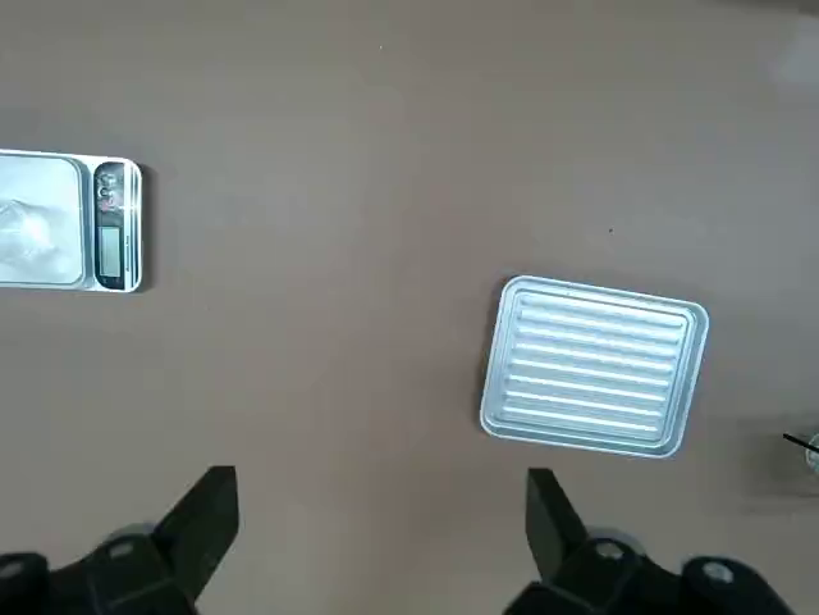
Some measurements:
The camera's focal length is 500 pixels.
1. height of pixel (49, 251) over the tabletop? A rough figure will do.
Its height is 19 millimetres.
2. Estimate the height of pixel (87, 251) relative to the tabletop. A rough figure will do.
It's 17 millimetres up.
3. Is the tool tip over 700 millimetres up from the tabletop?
No
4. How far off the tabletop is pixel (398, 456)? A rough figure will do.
It's 0 millimetres up.
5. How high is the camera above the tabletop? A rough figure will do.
It's 588 millimetres up.
